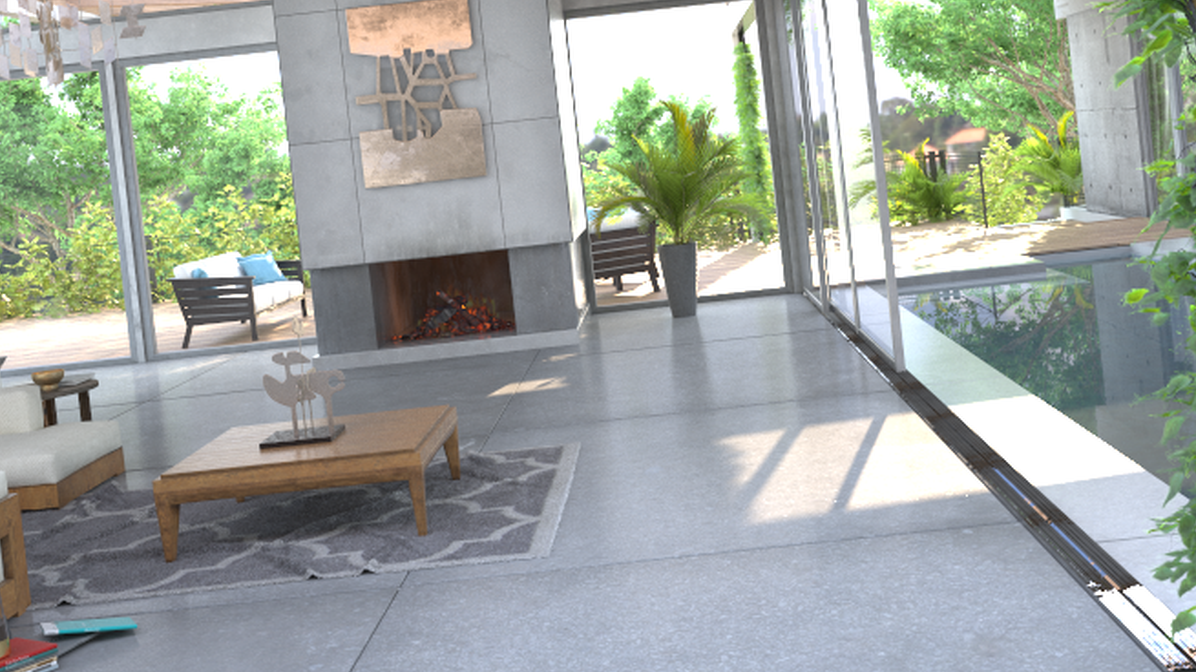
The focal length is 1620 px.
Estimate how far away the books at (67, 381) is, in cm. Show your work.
Edge pixels: (38, 385), (96, 379)
Real size ≈ 33.2 cm
Size in the image = √((96 - 38)² + (385 - 379)²) = 58 px
Distance = focal length · real size / size in the image = 1620 · 33.2 / 58 = 927.3 cm
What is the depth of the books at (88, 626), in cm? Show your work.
Edge pixels: (41, 630), (136, 623)
Real size ≈ 31.7 cm
Size in the image = √((136 - 41)² + (630 - 623)²) = 95 px
Distance = focal length · real size / size in the image = 1620 · 31.7 / 95 = 540.6 cm
